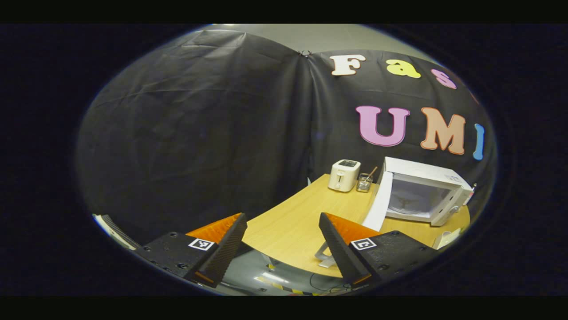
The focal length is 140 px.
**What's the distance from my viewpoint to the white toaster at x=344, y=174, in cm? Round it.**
61

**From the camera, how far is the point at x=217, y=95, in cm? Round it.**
47

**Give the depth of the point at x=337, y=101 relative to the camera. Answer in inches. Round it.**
30

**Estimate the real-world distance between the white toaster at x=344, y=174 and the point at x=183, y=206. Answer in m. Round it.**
0.72

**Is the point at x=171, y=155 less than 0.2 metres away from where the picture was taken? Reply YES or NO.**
NO

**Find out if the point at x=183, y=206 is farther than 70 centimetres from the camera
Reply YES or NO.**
NO

